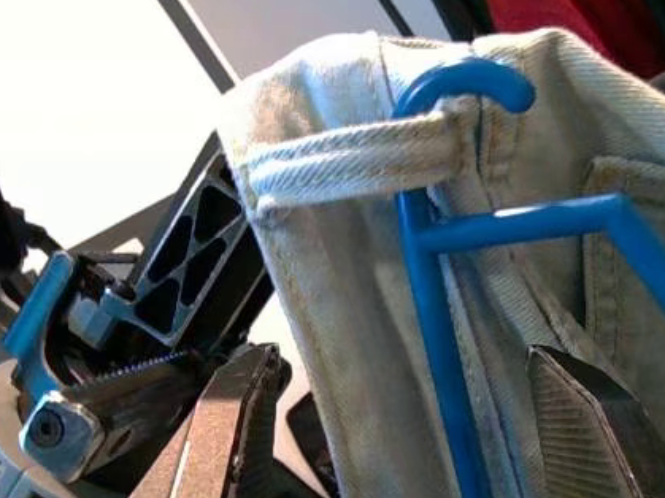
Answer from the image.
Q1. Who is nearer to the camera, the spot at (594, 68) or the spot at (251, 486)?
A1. the spot at (251, 486)

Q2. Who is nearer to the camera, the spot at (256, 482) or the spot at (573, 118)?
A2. the spot at (256, 482)

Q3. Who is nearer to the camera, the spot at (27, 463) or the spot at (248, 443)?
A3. the spot at (248, 443)

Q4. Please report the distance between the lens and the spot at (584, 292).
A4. 124 mm

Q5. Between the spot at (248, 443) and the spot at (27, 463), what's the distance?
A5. 67 mm

